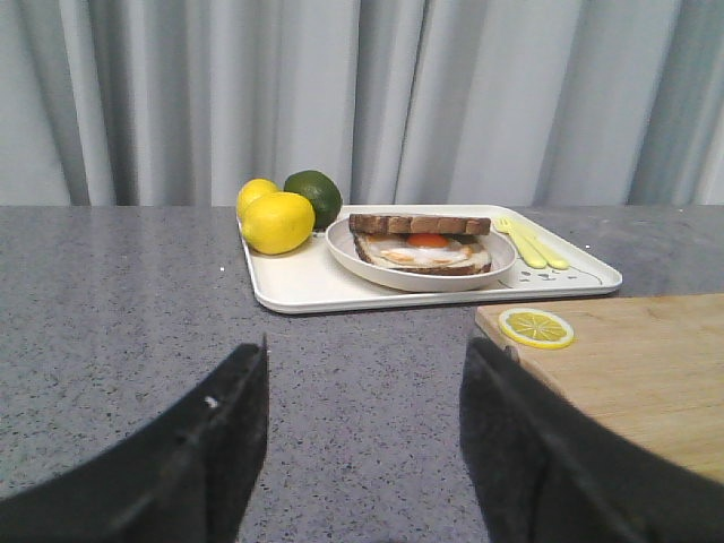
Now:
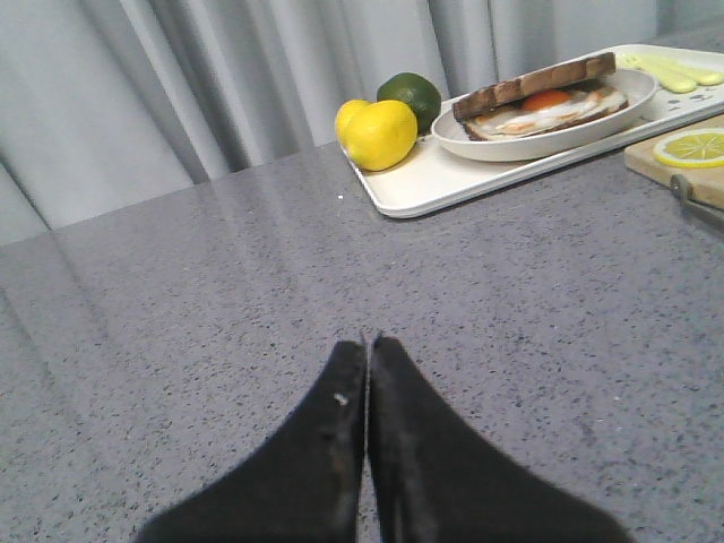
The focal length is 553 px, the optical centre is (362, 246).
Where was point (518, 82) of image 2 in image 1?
[410, 220]
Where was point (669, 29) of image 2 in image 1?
[542, 202]
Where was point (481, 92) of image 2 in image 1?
[377, 218]
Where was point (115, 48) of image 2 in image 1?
[37, 49]
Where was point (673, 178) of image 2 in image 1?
[507, 347]
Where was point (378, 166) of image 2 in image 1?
[267, 250]
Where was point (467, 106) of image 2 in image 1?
[362, 224]
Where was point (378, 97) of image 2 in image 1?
[285, 187]
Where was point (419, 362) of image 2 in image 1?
hidden
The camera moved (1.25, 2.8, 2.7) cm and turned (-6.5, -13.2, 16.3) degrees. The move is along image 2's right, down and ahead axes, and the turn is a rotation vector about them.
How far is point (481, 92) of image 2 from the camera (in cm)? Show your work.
In image 1: (377, 218)
Lens distortion: small
With the camera's turn undone = (377, 218) rotated by (6.5, 13.2, -16.3) degrees = (489, 131)
Parallax in y = 131 - 92 = 39 px
Pixels from centre = 131 - 246 = -115 px
Depth = (focal length × move down - pixels from centre × move ahead) / parallax = (553 × 2.8 - (-115) × 2.7) / 39 = (1548.4 - (-310.5)) / 39 = 1858.9 / 39 = 47.7 cm
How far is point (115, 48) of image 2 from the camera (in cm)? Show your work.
In image 1: (37, 49)
Lens distortion: small
With the camera's turn undone = (37, 49) rotated by (6.5, 13.2, -16.3) degrees = (135, 79)
Parallax in y = 79 - 48 = 31 px
Pixels from centre = 79 - 246 = -167 px
Depth = (focal length × move down - pixels from centre × move ahead) / parallax = (553 × 2.8 - (-167) × 2.7) / 31 = (1548.4 - (-450.9)) / 31 = 1999.3 / 31 = 64.5 cm
